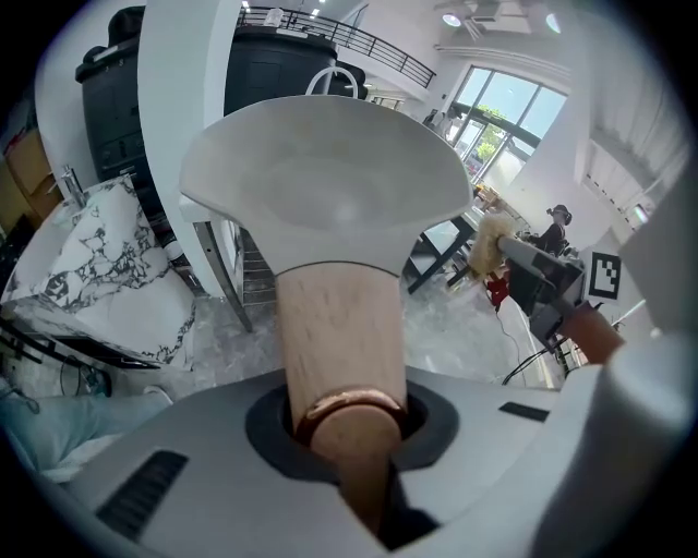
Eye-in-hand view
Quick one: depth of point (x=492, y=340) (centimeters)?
~140.6 centimeters
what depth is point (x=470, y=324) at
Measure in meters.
~1.437 meters
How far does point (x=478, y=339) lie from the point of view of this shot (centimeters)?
~135.2 centimeters
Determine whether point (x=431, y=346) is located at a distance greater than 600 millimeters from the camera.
yes
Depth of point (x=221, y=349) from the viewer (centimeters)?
~74.4 centimeters
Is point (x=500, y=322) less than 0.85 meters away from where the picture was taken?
no
